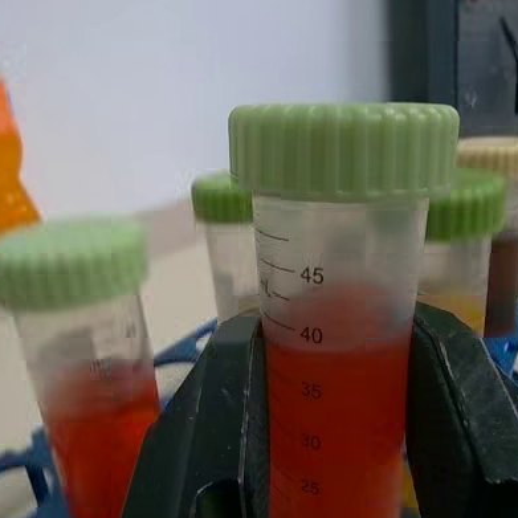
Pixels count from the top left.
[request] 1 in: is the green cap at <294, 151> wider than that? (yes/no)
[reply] No
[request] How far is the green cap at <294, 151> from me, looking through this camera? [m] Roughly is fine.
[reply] 0.07 m
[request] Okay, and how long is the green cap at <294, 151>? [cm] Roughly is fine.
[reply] 3 cm
